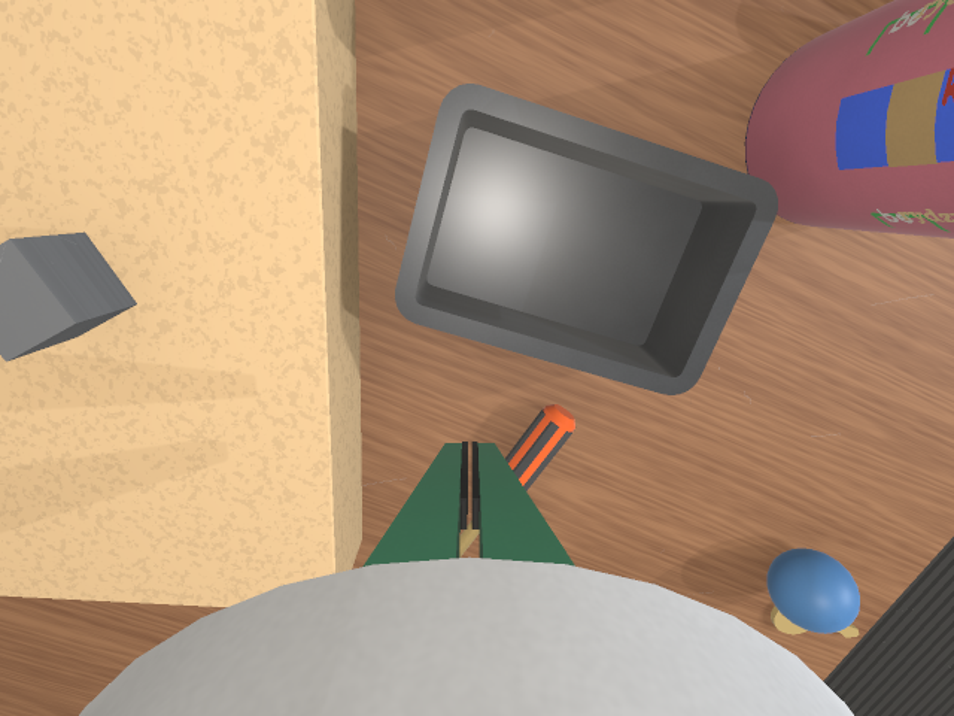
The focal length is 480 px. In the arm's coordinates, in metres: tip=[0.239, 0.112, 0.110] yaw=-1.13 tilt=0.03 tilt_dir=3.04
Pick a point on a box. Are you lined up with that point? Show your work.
Box: pixel (222, 279)
Going straight down, the gripper lands at: (473, 347)
Gap right in the image ≈ -0.087 m
Gap up in the image ≈ 0.040 m
Image right, in the arm's axes = (cos(yaw), sin(yaw)) = (cos(-1.13), sin(-1.13)) = (0.427, -0.904)
Image up, in the arm's axes = (-sin(yaw), cos(yaw)) = (0.904, 0.427)
Move = gap right × image right + gap up × image up = -0.087 × (0.427, -0.904) + 0.040 × (0.904, 0.427) = (-0.001, 0.096) m
New position = tip + move = (0.239, 0.112) + (-0.001, 0.096) = (0.238, 0.208) m
Distance to move = √((-0.001)² + 0.096²) = 0.096 m
Lined up (within 0.02 m)? 0.096 ≥ 0.02, so no
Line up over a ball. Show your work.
Ball: pixel (813, 591)
Going straight down, the gripper lands at: (473, 347)
Gap right in the image ≈ 0.167 m
Gap up in the image ≈ -0.112 m
Image right, in the arm's axes = (cos(yaw), sin(yaw)) = (cos(-1.13), sin(-1.13)) = (0.427, -0.904)
Image up, in the arm's axes = (-sin(yaw), cos(yaw)) = (0.904, 0.427)
Move = gap right × image right + gap up × image up = 0.167 × (0.427, -0.904) + (-0.112) × (0.904, 0.427) = (-0.030, -0.199) m
New position = tip + move = (0.239, 0.112) + (-0.030, -0.199) = (0.209, -0.087) m
Distance to move = √((-0.030)² + (-0.199)²) = 0.201 m
Already lined up (within 0.02 m)? 0.201 ≥ 0.02, so no
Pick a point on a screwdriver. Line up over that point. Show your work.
Screwdriver: pixel (534, 452)
Going straight down, the gripper lands at: (473, 347)
Gap right in the image ≈ 0.029 m
Gap up in the image ≈ -0.046 m
Image right, in the arm's axes = (cos(yaw), sin(yaw)) = (cos(-1.13), sin(-1.13)) = (0.427, -0.904)
Image up, in the arm's axes = (-sin(yaw), cos(yaw)) = (0.904, 0.427)
Move = gap right × image right + gap up × image up = 0.029 × (0.427, -0.904) + (-0.046) × (0.904, 0.427) = (-0.029, -0.046) m
New position = tip + move = (0.239, 0.112) + (-0.029, -0.046) = (0.210, 0.066) m
Distance to move = √((-0.029)² + (-0.046)²) = 0.054 m
Already lined up (within 0.02 m)? 0.054 ≥ 0.02, so no
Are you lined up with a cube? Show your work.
Cube: pixel (54, 291)
Going straight down, the gripper lands at: (473, 347)
Gap right in the image ≈ -0.123 m
Gap up in the image ≈ 0.041 m
Image right, in the arm's axes = (cos(yaw), sin(yaw)) = (cos(-1.13), sin(-1.13)) = (0.427, -0.904)
Image up, in the arm's axes = (-sin(yaw), cos(yaw)) = (0.904, 0.427)
Move = gap right × image right + gap up × image up = -0.123 × (0.427, -0.904) + 0.041 × (0.904, 0.427) = (-0.015, 0.129) m
New position = tip + move = (0.239, 0.112) + (-0.015, 0.129) = (0.224, 0.241) m
Distance to move = √((-0.015)² + 0.129²) = 0.130 m
Lined up (within 0.02 m)? 0.130 ≥ 0.02, so no
